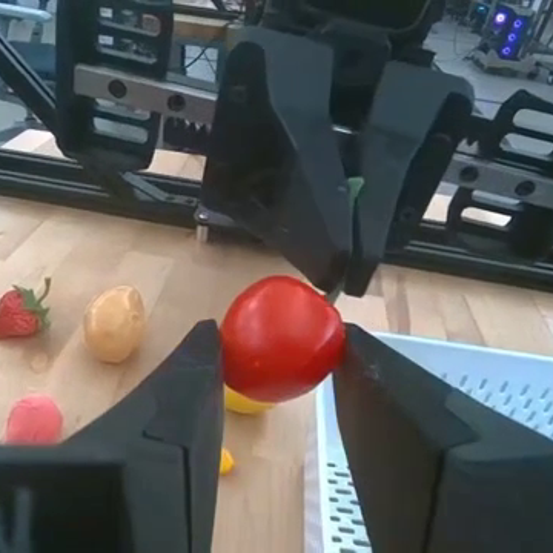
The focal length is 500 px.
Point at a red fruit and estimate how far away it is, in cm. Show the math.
Position in the image: (281, 337)
Edges: (280, 275), (285, 401)
Apparent span = sqrt((285 - 280)^2 + (401 - 275)^2) = 126 px
Physical span: about 2.4 cm
Depth = focal length * physical span / apparent span = 500 * 2.4 / 126 = 9.5 cm
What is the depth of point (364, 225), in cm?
11.2
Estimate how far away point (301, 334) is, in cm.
9.2
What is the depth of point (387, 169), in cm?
12.8
